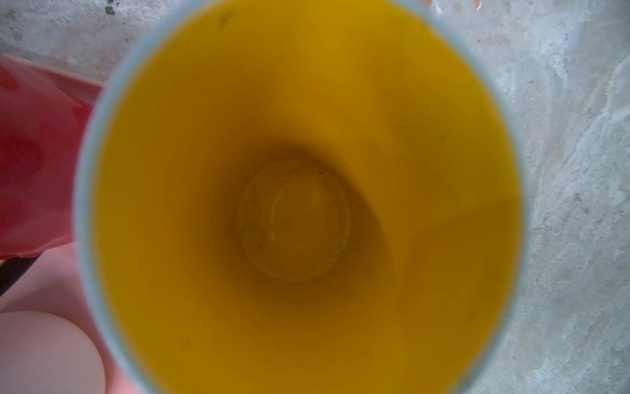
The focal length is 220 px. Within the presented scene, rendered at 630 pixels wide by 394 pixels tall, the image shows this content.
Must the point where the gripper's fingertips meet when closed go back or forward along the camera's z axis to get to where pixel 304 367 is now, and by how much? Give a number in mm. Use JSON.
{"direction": "back", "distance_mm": 34}

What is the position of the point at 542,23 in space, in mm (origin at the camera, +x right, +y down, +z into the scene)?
(185, -137, 172)

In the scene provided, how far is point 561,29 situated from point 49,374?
0.40 meters

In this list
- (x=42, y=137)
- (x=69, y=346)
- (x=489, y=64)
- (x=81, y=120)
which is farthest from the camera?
(x=489, y=64)

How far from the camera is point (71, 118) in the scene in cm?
10.2

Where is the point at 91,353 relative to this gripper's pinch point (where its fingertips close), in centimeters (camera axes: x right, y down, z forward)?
(-13.2, 3.2, 4.4)

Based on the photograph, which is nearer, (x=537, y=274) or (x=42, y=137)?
(x=42, y=137)

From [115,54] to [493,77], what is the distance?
27.3 cm

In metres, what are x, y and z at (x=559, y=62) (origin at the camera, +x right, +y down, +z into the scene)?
(0.201, -0.111, 0.175)

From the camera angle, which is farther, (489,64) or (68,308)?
(489,64)

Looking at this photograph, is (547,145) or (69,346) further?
(547,145)

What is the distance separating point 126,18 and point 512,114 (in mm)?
286

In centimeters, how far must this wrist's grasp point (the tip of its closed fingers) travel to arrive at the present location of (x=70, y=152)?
12.7

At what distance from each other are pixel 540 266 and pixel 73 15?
1.245 feet

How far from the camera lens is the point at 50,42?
0.14 m

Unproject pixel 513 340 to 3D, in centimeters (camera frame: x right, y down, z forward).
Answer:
(17.1, 9.6, 17.8)

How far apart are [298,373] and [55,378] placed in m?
0.15

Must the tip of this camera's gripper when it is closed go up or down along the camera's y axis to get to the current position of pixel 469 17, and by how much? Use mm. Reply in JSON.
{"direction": "up", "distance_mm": 188}

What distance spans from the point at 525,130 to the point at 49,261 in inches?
13.99

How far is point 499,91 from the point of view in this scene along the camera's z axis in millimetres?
171

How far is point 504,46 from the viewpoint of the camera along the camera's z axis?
0.17 metres

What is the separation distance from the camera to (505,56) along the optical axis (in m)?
0.17

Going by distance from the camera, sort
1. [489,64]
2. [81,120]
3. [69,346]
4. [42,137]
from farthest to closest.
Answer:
[489,64] > [69,346] > [81,120] > [42,137]

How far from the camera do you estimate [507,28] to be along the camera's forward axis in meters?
0.17

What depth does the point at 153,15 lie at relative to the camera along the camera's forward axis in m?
0.15

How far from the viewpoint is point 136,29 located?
0.15 m

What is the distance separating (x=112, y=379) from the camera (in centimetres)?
15.0
